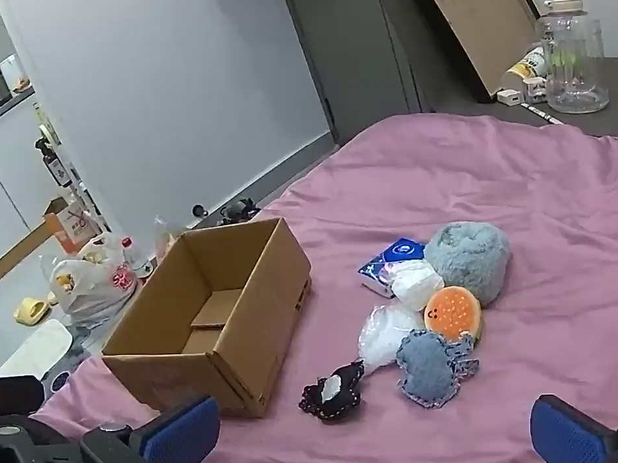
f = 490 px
Need depth of the fluffy grey ball from the camera.
1: 23.5 cm
2: 12.6 cm
3: 43.8 cm

3

How wide is the fluffy grey ball from the gripper's point of view?
1: 5.0 cm
2: 8.0 cm

2

Guess how far the cardboard box at pixel (70,224) is from the lens.
1: 173.0 cm
2: 78.4 cm
3: 116.5 cm
4: 52.8 cm

1

